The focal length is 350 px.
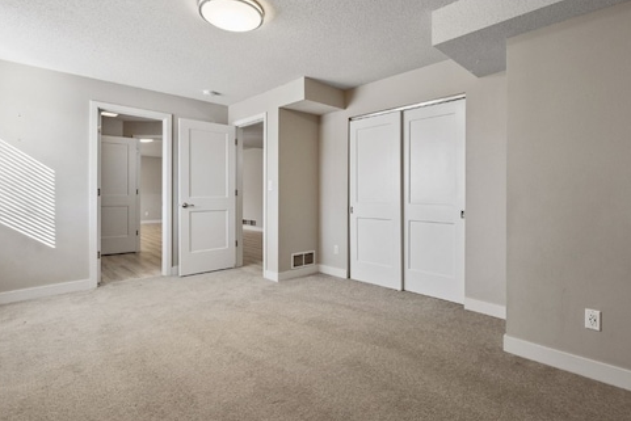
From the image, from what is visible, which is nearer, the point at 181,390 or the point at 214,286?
the point at 181,390

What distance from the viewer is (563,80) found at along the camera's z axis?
7.00 ft

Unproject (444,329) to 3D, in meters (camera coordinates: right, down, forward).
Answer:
(1.08, 0.99, 2.88)

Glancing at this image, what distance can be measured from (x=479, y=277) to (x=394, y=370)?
1547 mm

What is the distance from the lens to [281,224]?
15.2ft

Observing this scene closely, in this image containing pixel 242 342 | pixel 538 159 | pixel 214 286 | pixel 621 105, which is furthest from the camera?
pixel 214 286

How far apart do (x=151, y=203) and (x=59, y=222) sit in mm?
8109

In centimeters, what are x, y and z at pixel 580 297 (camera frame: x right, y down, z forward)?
(169, 55, 212)

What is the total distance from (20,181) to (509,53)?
15.9 feet

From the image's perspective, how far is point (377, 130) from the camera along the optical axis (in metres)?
4.22

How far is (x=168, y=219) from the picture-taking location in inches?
194

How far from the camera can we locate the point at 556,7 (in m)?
1.96

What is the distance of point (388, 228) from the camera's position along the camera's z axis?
164 inches

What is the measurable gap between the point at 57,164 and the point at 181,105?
1655 mm

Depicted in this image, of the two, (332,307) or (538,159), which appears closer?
(538,159)

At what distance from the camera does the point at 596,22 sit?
1.98 meters

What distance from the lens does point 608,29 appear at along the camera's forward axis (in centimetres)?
194

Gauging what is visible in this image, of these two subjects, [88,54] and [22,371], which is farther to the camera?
[88,54]

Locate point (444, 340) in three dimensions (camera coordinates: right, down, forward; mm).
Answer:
(1002, 996, 2676)

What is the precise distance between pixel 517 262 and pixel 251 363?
1.96 metres

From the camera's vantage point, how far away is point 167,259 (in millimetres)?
4962

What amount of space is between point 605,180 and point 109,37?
13.0 ft

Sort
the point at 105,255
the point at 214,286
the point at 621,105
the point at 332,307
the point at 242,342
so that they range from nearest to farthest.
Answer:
1. the point at 621,105
2. the point at 242,342
3. the point at 332,307
4. the point at 214,286
5. the point at 105,255
